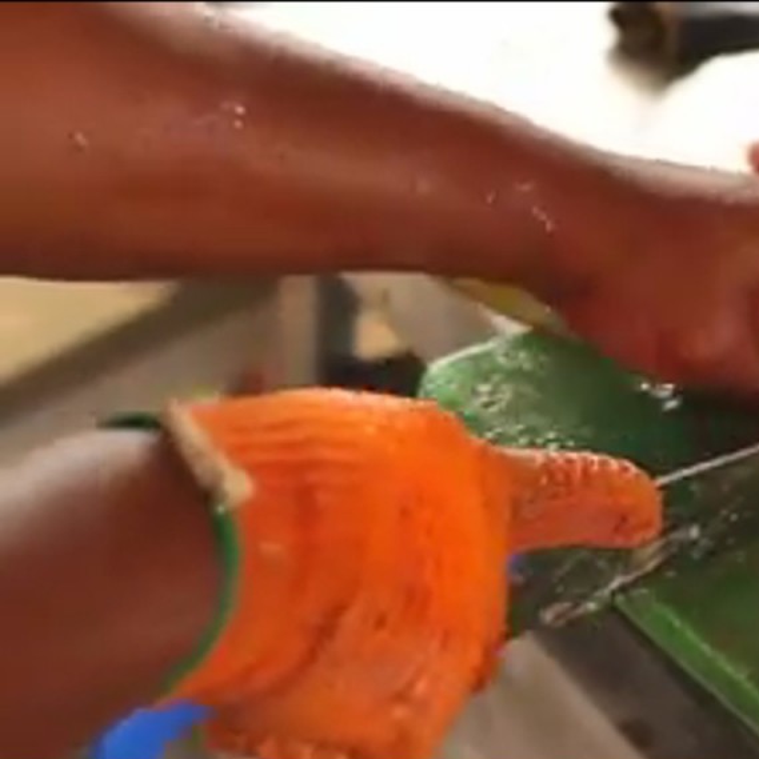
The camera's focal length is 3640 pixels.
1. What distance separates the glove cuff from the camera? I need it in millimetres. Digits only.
1170
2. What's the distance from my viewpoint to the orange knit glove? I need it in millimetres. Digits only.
1174
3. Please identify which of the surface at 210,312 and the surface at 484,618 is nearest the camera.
surface at 484,618
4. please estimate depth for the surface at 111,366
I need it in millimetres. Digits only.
1780
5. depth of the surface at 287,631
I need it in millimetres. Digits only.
1153
